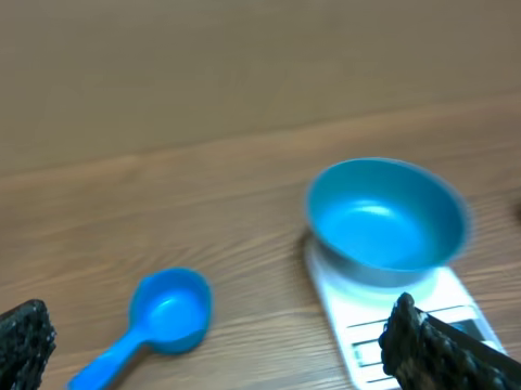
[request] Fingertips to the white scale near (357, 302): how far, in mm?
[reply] It's 343mm.
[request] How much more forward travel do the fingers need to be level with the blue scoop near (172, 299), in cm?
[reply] Approximately 25.9cm.
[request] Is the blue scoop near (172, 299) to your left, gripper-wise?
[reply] yes
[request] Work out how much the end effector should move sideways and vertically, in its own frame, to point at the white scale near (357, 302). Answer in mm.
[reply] Move the gripper 149mm to the right and 208mm down.
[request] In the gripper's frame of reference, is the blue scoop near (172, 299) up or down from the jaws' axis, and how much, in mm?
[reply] The up/down offset of the blue scoop near (172, 299) from the tool axis, in the gripper's own frame, is 231mm down.
